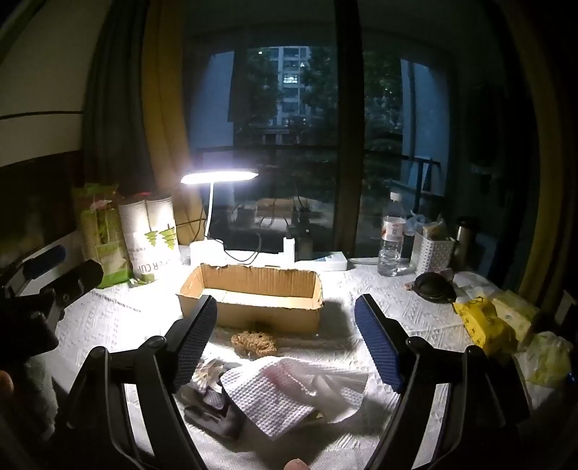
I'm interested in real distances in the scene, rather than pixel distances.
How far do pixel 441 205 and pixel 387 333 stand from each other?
2.640 feet

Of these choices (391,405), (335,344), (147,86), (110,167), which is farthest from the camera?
(110,167)

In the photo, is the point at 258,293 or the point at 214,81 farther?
the point at 214,81

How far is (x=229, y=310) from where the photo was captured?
35.3 centimetres

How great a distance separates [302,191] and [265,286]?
0.35 m

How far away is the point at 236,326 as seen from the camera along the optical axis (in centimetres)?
37.6

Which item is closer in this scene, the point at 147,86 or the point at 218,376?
the point at 218,376

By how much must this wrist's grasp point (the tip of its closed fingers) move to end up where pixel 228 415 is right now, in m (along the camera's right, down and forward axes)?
(-0.071, 0.182, 0.069)

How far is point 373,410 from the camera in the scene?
214 mm

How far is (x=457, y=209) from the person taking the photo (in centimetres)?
66.0

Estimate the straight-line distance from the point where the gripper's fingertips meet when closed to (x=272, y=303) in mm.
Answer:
344

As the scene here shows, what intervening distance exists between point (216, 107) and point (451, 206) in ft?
2.95

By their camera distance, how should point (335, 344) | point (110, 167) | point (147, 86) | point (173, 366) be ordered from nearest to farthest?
1. point (173, 366)
2. point (335, 344)
3. point (147, 86)
4. point (110, 167)

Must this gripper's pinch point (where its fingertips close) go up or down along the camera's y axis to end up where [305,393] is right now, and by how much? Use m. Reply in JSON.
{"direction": "down", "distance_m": 0.154}

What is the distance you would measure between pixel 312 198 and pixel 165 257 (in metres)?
0.48

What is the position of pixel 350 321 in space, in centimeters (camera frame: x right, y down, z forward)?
(12.5, 16.7, 39.9)

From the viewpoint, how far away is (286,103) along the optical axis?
24.27 inches

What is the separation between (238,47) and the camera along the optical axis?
53.1 cm

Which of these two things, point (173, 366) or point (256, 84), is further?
point (256, 84)

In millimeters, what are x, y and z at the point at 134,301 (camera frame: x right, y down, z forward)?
(-349, 150, 408)

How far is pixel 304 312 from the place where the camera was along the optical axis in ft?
1.13

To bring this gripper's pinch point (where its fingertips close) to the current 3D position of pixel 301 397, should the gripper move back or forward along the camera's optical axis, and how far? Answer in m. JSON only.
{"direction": "forward", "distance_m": 0.087}

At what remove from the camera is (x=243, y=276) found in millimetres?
474

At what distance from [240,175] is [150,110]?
1.232ft

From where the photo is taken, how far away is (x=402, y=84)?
0.55 meters

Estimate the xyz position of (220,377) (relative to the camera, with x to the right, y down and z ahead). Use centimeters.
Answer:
(-9.0, 19.2, 24.9)

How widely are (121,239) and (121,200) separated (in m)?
0.10
